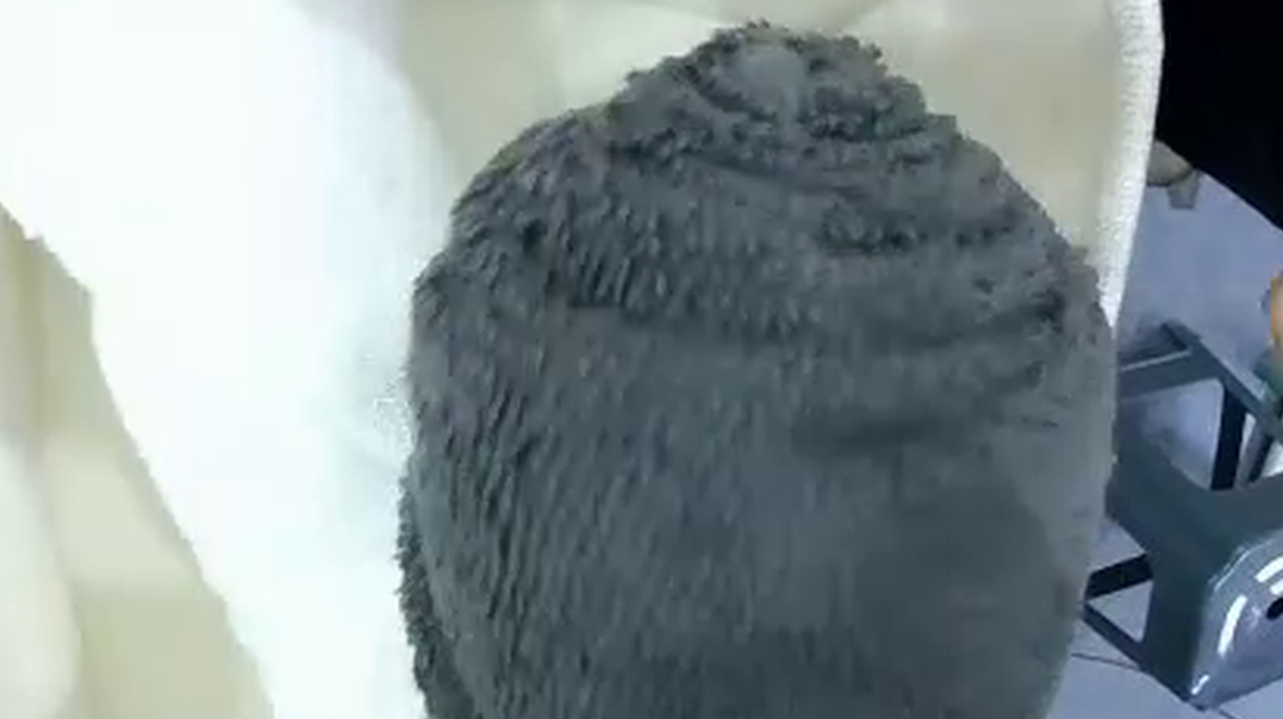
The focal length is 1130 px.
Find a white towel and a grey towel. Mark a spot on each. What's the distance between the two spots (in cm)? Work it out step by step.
White towel: at (194, 113), depth ≈ 15.1 cm
Grey towel: at (767, 378), depth ≈ 9.3 cm
Offset across the image ≈ 9.3 cm
Depth offset = 15.1 - 9.3 = 5.8 cm
Distance = sqrt(offset across the image^2 + depth offset^2) = sqrt(9.3^2 + 5.8^2) = 11.0 cm
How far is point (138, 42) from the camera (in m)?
0.14
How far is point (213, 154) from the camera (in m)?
0.15
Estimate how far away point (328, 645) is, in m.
0.21
